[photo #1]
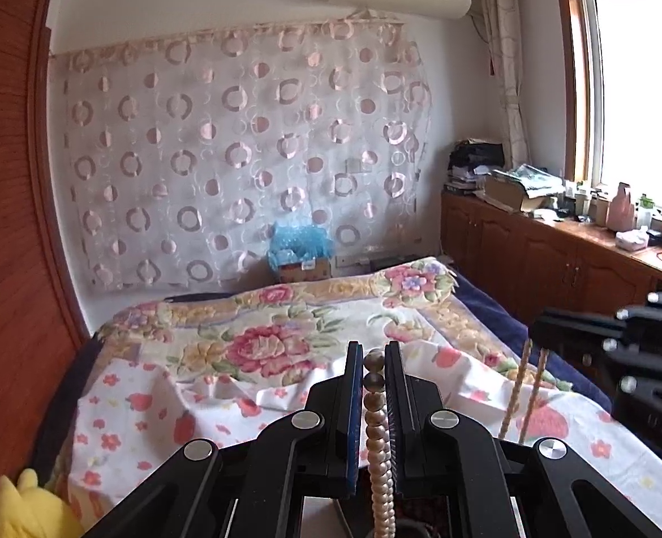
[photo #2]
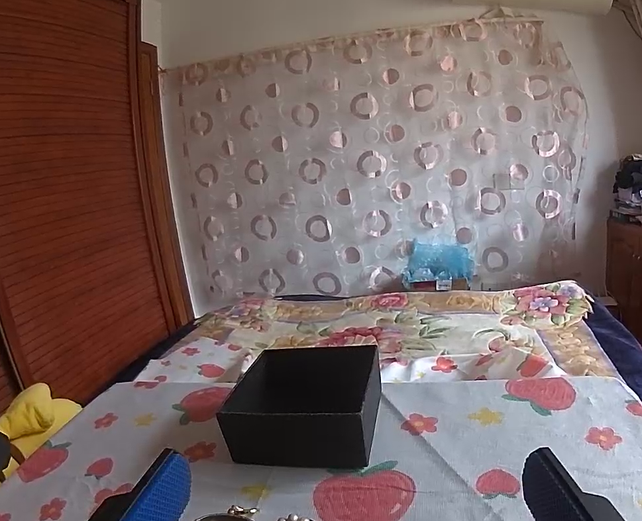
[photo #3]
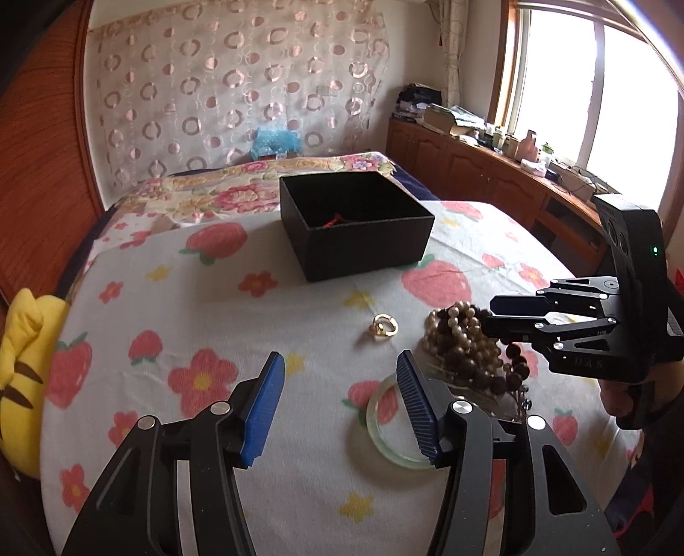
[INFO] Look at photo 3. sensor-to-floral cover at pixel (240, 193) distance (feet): 3.3
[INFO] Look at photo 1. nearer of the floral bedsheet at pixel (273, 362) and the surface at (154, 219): floral bedsheet at pixel (273, 362)
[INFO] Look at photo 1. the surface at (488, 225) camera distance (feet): 6.0
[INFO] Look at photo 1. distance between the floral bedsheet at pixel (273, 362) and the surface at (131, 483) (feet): 1.9
